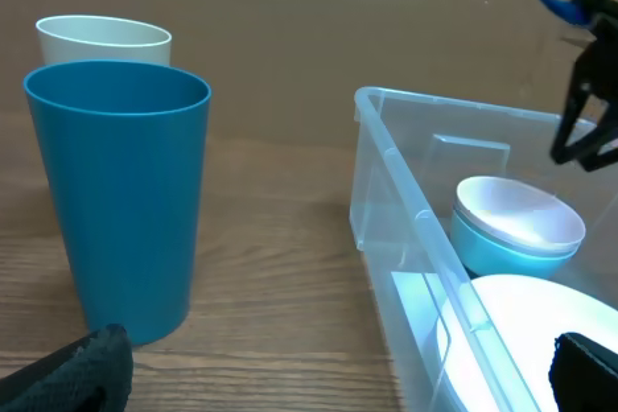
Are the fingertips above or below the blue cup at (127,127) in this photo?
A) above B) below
B
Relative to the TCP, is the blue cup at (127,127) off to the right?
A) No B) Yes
A
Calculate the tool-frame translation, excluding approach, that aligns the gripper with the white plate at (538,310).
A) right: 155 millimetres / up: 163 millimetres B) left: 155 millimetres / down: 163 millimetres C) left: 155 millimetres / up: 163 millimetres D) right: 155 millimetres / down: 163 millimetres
D
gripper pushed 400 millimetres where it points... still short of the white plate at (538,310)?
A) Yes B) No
B
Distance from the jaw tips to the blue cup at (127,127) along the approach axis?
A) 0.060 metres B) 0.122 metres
B
